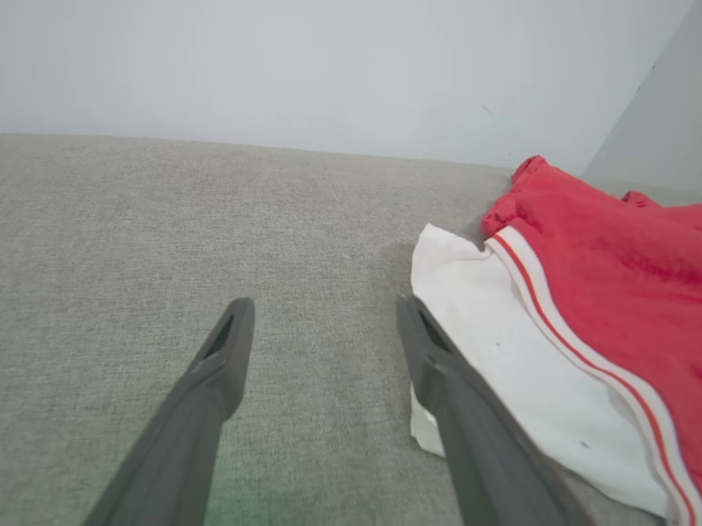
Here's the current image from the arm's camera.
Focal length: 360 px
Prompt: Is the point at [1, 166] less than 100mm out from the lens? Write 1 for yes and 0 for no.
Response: 0

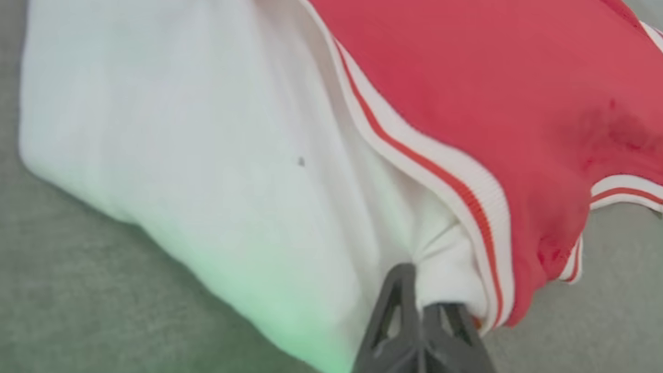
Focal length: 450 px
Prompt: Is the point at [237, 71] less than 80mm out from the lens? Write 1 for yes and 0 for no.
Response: 0

